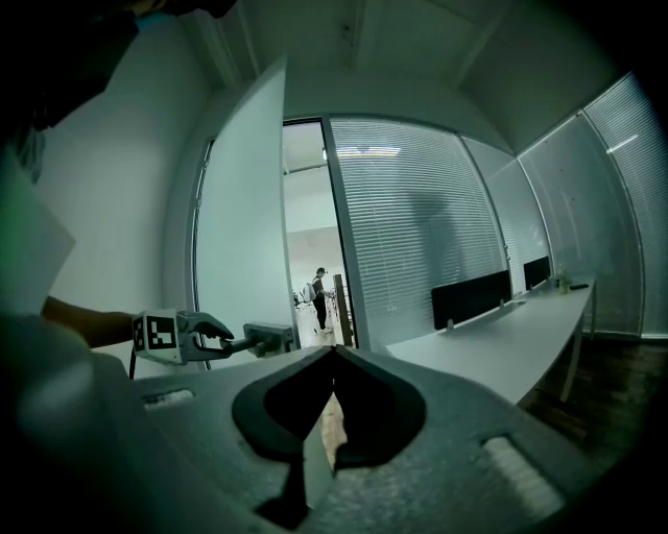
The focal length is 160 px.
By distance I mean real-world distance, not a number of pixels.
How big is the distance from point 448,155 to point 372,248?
3.495 feet

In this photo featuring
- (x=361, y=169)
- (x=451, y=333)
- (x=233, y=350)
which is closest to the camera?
(x=233, y=350)

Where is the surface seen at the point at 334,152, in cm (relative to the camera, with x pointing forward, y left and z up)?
(83.6, 0.3, 68.1)

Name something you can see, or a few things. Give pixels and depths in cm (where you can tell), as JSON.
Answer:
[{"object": "lit doorway", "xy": [314, 261], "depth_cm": 298.0}, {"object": "person", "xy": [318, 298]}]

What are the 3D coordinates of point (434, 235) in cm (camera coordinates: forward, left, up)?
(84.2, -59.5, 17.8)

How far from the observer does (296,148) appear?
2.065 m

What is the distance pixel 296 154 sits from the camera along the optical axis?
7.245 ft

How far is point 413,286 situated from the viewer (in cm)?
79.6

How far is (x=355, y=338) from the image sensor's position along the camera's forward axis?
0.738 m

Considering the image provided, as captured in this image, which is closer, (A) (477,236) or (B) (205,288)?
(B) (205,288)

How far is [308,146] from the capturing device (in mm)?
2063

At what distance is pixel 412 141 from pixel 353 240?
3.107ft

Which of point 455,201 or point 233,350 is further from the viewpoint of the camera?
point 455,201

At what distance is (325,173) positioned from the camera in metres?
2.691

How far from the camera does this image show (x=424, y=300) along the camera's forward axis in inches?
31.08

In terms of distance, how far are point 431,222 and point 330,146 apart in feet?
2.551

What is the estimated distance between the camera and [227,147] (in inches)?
31.48

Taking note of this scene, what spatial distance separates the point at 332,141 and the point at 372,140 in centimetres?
27.8
